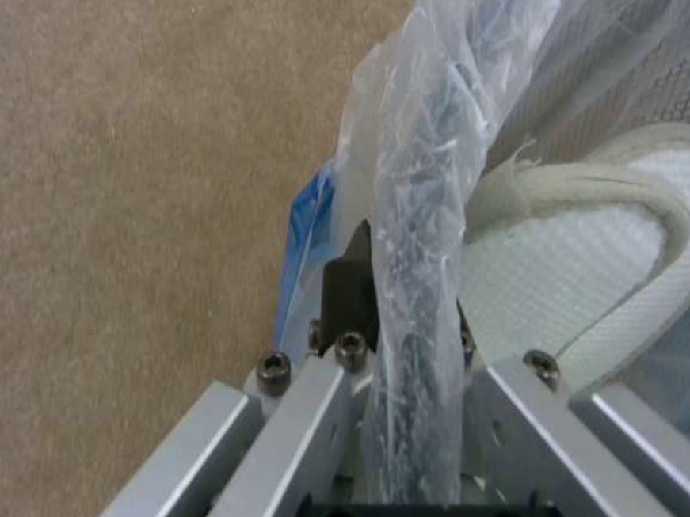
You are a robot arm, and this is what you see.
Prompt: distance camera the slipper located at (597, 245)
Response: 176 millimetres

Prompt: Check: pixel (79, 158) nearer than 170 millimetres to camera?
Response: No

Prompt: How far away does pixel (0, 108) sit from the point where this was shot?
Response: 357 millimetres

Prompt: Could you estimate how far pixel (31, 390) is from the camera?
Response: 318 millimetres

